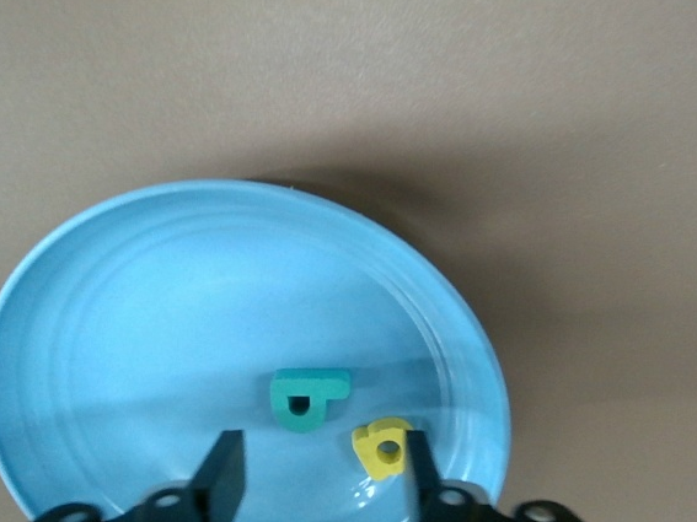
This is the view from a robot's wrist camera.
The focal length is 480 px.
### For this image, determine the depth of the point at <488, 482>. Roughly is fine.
Approximately 17 cm.

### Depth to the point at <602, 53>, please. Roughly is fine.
Approximately 15 cm.

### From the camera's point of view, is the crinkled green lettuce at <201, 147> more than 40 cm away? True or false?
Crinkled green lettuce not visible.

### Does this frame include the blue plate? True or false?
True.

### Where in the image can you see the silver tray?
Silver tray not visible.

